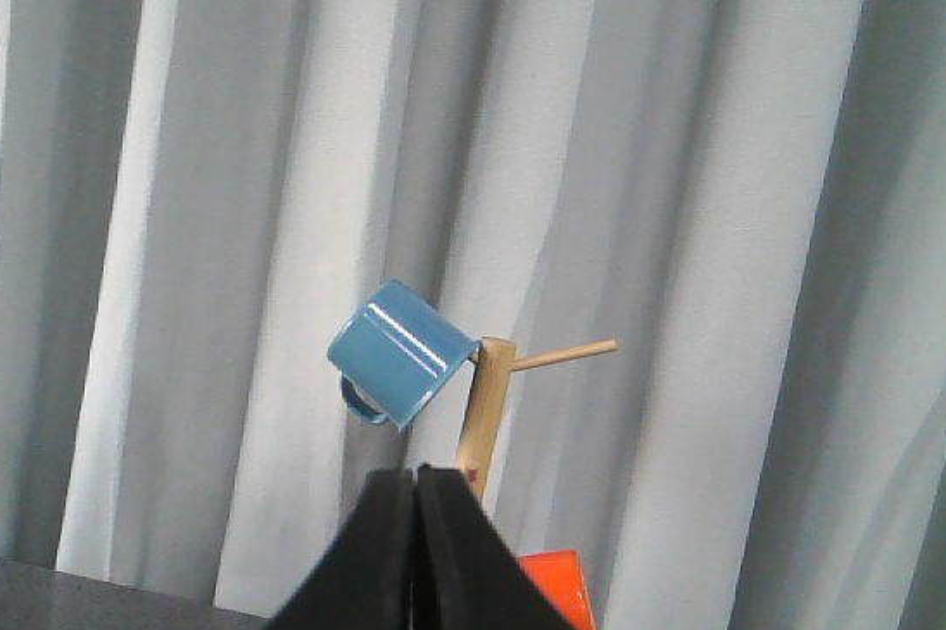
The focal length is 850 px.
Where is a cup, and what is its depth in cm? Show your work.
Location: (396, 352)
Opposite edges: (352, 318), (434, 392)
Apparent size = sqrt((434 - 352)^2 + (392 - 318)^2) = 110 px
Actual size: about 6.6 cm
Depth = focal length * actual size / apparent size = 850 * 6.6 / 110 = 51.0 cm
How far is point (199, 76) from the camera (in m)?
0.63
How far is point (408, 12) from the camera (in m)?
0.60
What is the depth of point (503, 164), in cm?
62.5
